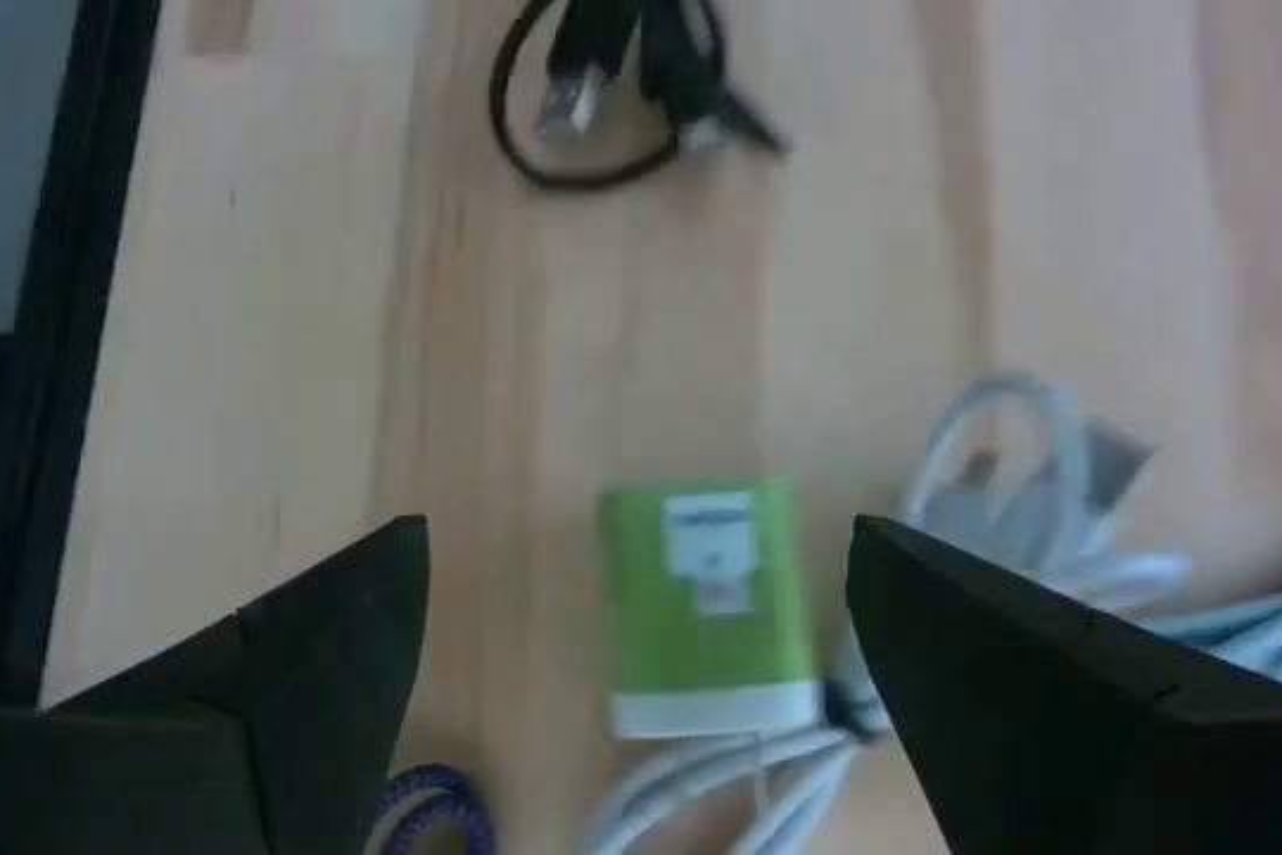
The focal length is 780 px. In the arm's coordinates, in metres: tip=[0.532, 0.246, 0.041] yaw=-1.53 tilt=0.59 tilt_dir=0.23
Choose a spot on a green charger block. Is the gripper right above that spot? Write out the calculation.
Green charger block: at (711, 604)
Spot straight below the gripper: (656, 563)
Offset right in the image ≈ 0.008 m
Offset up in the image ≈ -0.005 m
Image right, in the arm's axes = (cos(yaw), sin(yaw)) = (cos(-1.53), sin(-1.53)) = (0.041, -0.999)
Image up, in the arm's axes = (-sin(yaw), cos(yaw)) = (0.999, 0.041)
Move = offset right × image right + offset up × image up = 0.008 × (0.041, -0.999) + (-0.005) × (0.999, 0.041) = (-0.005, -0.008) m
New position = tip + move = (0.532, 0.246) + (-0.005, -0.008) = (0.527, 0.238) m
Distance to move = √((-0.005)² + (-0.008)²) = 0.009 m
Lined up (within 0.02 m)? 0.009 < 0.02, so yes
